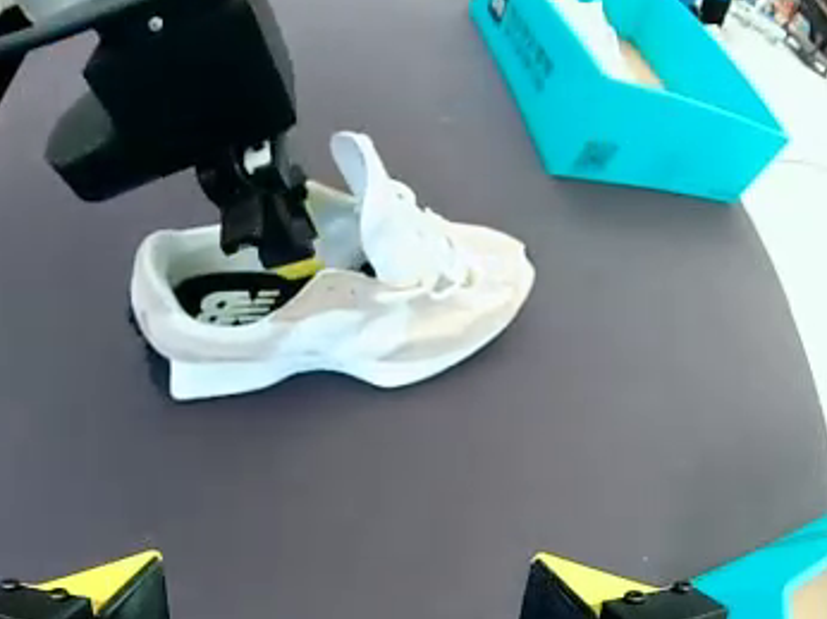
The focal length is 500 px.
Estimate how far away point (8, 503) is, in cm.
31.6
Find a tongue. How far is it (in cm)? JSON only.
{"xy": [388, 211], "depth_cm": 29.5}
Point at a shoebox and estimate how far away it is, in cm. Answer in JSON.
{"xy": [694, 132], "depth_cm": 38.3}
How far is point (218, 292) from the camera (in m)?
0.337
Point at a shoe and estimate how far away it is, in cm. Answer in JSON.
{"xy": [407, 292], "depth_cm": 30.5}
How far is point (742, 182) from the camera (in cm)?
44.9
